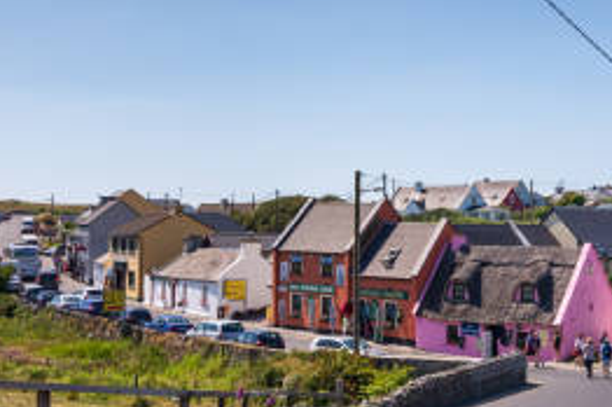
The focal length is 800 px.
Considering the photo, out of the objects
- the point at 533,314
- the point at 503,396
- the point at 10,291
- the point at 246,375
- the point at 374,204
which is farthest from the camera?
the point at 10,291

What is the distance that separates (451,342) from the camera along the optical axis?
46694 millimetres

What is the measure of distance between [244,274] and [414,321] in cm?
1924

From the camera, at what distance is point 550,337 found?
137ft

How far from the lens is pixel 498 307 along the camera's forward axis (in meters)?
44.6

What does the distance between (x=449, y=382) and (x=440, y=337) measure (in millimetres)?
20799

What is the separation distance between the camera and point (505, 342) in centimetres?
4402

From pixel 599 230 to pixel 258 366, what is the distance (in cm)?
3642

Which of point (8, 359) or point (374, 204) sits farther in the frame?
point (374, 204)

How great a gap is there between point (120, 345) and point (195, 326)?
15.1 feet

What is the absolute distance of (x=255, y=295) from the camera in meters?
64.0

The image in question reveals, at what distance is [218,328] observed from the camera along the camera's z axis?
46.5m

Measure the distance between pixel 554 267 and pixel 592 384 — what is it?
1273cm

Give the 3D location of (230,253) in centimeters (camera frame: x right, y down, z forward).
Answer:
(-582, 407, 6762)

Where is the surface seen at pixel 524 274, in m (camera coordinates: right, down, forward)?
(12.50, 4.16, 44.85)

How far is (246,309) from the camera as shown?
63.3 m

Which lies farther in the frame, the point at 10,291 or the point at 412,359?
the point at 10,291

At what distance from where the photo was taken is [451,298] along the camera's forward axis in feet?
155

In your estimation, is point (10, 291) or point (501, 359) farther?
point (10, 291)

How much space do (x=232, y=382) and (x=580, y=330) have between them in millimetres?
20100

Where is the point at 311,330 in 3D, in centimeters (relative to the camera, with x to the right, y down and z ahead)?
(62, 866, 5592)

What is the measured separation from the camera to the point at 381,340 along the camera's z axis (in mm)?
50537

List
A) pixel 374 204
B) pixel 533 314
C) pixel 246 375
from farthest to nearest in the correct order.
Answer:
pixel 374 204, pixel 533 314, pixel 246 375
